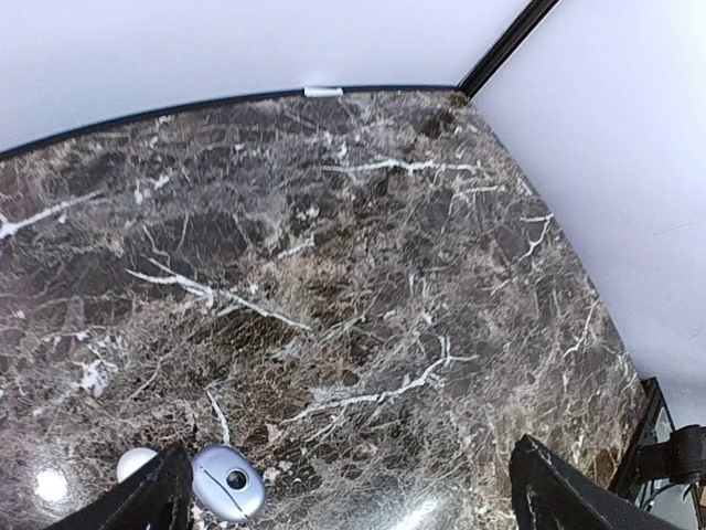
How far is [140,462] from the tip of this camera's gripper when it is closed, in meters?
0.206

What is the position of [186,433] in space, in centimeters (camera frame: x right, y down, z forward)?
(-12.0, 12.8, 25.4)

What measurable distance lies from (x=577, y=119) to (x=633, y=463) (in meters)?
0.609

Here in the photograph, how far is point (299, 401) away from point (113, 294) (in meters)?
0.181

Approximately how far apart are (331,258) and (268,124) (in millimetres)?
184

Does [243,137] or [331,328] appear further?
[243,137]

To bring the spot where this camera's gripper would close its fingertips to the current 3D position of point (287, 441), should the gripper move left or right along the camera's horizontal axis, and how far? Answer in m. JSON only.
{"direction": "left", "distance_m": 0.048}

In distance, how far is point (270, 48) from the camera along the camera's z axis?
1.313ft

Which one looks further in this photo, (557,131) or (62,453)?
(557,131)

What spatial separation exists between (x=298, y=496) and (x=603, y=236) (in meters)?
0.675

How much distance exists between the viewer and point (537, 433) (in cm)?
38.7

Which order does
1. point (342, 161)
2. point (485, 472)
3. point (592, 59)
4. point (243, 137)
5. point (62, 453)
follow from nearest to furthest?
point (62, 453) → point (485, 472) → point (243, 137) → point (342, 161) → point (592, 59)

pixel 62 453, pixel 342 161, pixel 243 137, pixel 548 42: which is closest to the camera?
pixel 62 453

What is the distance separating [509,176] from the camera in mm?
593

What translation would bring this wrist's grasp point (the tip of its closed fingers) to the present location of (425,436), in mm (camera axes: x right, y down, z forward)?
(76, 109, 240)

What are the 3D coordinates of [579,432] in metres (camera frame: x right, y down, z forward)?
(0.325, 0.229, 0.418)

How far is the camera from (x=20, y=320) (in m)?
0.228

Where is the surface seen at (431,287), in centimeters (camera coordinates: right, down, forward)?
(9.8, 2.4, 41.3)

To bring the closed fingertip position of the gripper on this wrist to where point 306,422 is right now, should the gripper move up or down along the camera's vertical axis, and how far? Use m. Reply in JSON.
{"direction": "down", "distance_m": 0.076}

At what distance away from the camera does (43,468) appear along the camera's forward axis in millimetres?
192

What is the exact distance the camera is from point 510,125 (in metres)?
0.697

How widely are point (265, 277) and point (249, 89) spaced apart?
0.265 meters

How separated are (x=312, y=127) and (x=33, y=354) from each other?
1.279ft

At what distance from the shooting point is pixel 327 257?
37.5 cm

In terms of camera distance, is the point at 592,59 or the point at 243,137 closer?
the point at 243,137

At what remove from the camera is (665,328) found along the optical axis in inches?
20.98

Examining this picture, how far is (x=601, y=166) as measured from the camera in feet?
1.865
